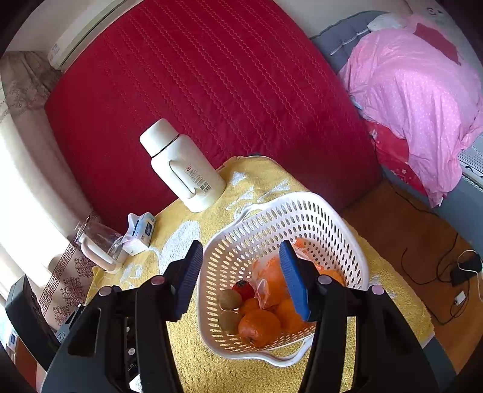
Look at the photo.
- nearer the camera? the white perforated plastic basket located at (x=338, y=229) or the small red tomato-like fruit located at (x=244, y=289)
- the white perforated plastic basket
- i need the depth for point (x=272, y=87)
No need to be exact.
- 827 mm
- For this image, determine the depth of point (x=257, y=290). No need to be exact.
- 175 mm
